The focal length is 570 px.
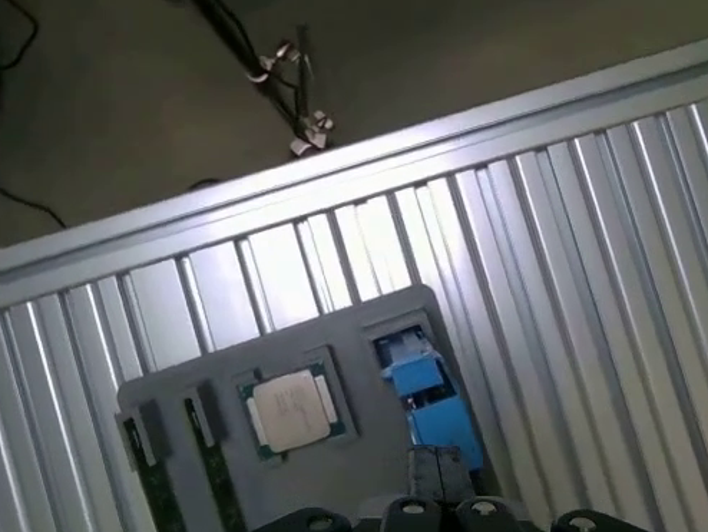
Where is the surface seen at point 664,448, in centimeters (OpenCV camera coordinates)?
(19.3, 11.4, 34.2)

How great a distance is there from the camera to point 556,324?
1.137 feet

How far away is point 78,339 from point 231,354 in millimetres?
102

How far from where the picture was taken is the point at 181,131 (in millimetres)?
1214

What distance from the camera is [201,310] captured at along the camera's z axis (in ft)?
1.196

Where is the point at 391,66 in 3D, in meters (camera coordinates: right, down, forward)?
(0.082, -0.427, 1.188)

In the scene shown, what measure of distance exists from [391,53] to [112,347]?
3.261 feet

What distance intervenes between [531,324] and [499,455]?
0.083m

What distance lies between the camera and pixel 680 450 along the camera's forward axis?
0.341 metres

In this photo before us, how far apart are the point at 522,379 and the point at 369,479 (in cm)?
11.2

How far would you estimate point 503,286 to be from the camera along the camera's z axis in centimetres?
34.9

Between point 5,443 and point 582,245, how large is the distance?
385mm

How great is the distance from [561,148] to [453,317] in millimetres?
128

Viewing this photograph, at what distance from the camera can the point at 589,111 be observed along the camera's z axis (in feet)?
1.144

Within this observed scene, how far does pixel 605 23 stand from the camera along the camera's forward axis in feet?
3.820

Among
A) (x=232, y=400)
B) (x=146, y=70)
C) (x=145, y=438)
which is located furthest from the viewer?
(x=146, y=70)

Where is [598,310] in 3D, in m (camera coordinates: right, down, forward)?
(0.153, 0.028, 0.346)

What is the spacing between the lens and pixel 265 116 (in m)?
1.204

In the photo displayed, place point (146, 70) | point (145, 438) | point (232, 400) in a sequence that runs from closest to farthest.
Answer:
point (145, 438) < point (232, 400) < point (146, 70)

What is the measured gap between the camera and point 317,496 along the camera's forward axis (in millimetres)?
346

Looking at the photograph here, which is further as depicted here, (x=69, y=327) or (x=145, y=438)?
(x=69, y=327)

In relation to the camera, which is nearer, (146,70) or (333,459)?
(333,459)
